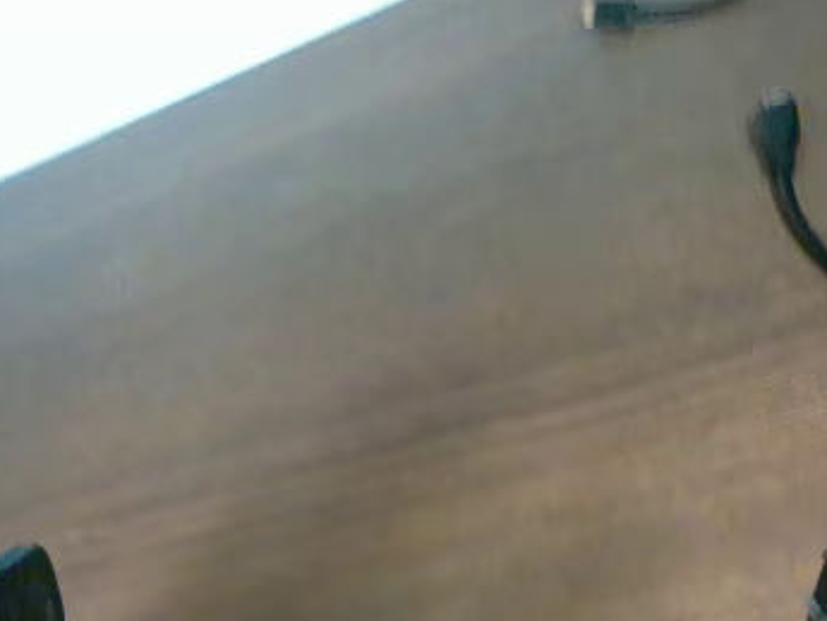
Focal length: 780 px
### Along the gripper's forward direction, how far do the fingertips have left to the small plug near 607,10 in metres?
0.390

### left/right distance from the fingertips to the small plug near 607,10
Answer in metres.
0.091 right

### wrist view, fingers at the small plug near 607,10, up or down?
up

